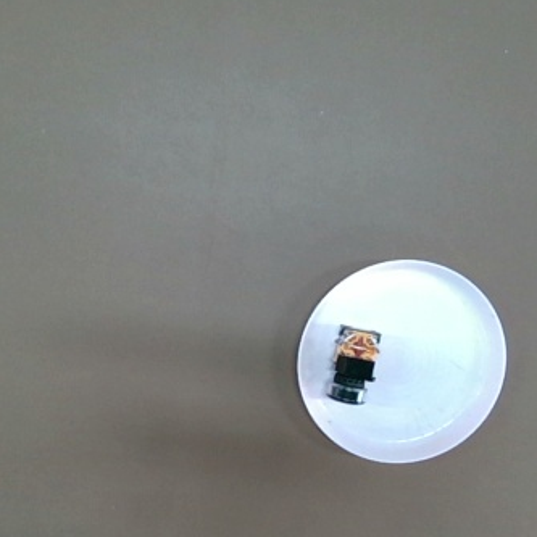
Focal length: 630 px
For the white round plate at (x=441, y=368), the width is 18.5 centimetres.
